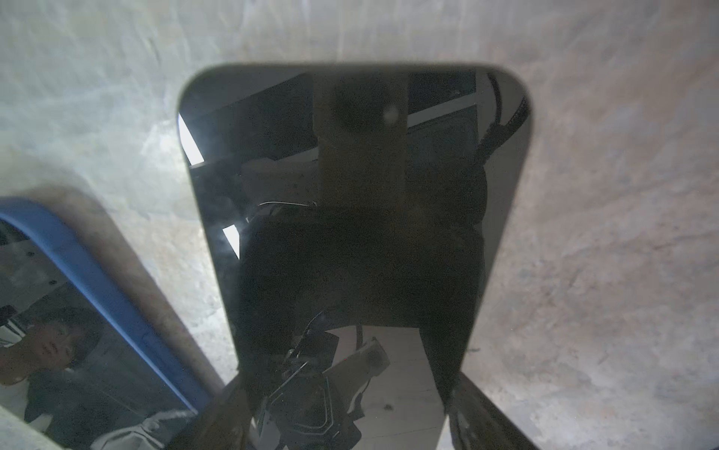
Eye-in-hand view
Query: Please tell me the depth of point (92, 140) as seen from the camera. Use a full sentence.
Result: From the viewpoint of this photo, point (92, 140) is 0.060 metres away.
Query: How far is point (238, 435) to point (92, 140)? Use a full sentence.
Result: The vector from point (238, 435) to point (92, 140) has a length of 0.087 metres.
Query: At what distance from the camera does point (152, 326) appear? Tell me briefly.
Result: The camera's distance to point (152, 326) comes out to 0.083 metres.
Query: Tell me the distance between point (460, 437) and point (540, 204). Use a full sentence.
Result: A string stretched from point (460, 437) to point (540, 204) would measure 0.072 metres.
